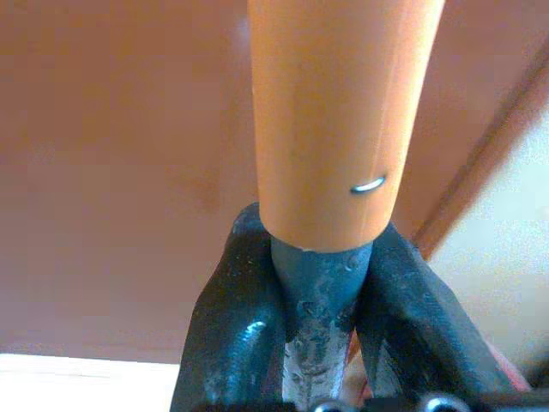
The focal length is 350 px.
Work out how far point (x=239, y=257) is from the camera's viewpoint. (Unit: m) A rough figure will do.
0.07 metres
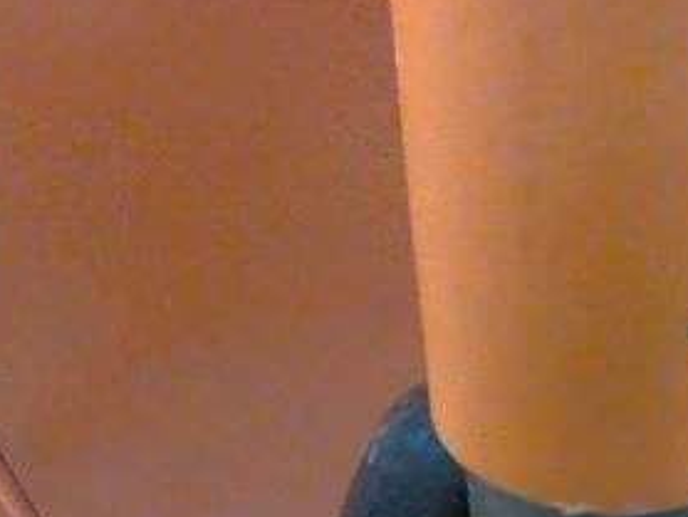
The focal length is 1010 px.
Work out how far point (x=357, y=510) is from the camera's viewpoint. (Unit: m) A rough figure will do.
0.07 metres
